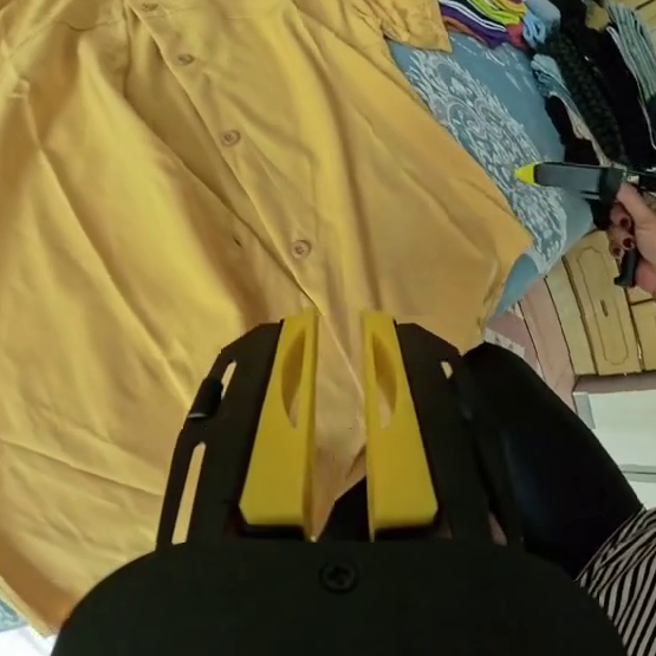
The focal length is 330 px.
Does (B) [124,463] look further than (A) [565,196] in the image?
No

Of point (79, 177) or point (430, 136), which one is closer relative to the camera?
point (79, 177)

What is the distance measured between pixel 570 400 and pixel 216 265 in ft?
7.842

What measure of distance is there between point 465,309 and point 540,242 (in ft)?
1.056

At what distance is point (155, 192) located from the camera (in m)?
0.269

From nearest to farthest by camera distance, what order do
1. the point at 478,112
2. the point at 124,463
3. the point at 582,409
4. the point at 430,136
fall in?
the point at 124,463 < the point at 430,136 < the point at 478,112 < the point at 582,409

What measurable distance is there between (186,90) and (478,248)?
426 millimetres

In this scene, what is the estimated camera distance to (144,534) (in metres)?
0.213

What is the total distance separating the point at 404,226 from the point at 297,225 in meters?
0.137

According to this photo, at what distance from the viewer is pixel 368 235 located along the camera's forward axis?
364mm

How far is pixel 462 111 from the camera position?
54.4cm

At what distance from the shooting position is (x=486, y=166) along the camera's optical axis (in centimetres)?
52.9

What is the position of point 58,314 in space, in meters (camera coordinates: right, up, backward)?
(-0.220, 0.010, -0.218)

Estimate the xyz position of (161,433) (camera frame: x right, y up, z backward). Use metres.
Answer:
(-0.134, -0.084, -0.239)

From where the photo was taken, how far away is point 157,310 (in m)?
0.256

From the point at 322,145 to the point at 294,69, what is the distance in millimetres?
136

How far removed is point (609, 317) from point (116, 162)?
2.336 m

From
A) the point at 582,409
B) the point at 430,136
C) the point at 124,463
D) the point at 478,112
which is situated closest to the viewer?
the point at 124,463

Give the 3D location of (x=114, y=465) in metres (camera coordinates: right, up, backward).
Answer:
(-0.169, -0.108, -0.217)

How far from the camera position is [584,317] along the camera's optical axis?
1.718m

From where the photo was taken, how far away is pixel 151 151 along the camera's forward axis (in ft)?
0.883

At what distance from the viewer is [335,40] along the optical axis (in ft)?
1.315

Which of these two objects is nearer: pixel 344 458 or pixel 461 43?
pixel 344 458
